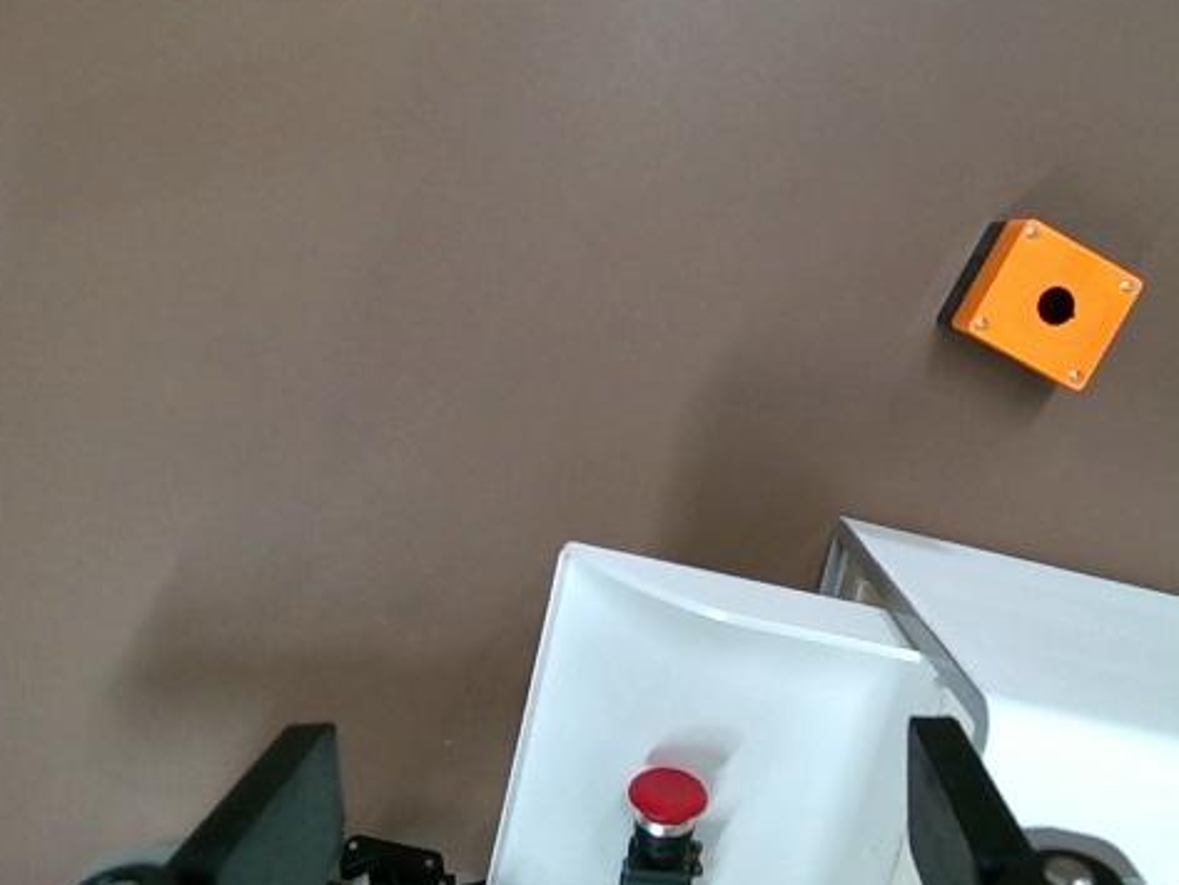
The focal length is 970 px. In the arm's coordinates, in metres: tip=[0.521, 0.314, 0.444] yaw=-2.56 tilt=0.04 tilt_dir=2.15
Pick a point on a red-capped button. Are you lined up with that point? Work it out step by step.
Red-capped button: pixel (666, 794)
Going straight down, the gripper lands at: (661, 371)
Gap right in the picture ≈ 0.002 m
Gap up in the picture ≈ -0.179 m
Picture right, in the arm's axes = (cos(yaw), sin(yaw)) = (cos(-2.56), sin(-2.56)) = (-0.836, -0.549)
Picture up, in the arm's axes = (-sin(yaw), cos(yaw)) = (0.549, -0.836)
Move = gap right × picture right + gap up × picture up = 0.002 × (-0.836, -0.549) + (-0.179) × (0.549, -0.836) = (-0.100, 0.149) m
Goal = tip + move = (0.521, 0.314) + (-0.100, 0.149) = (0.421, 0.463) m
Distance to move = √((-0.100)² + 0.149²) = 0.179 m
Lined up (within 0.02 m)? 0.179 ≥ 0.02, so no
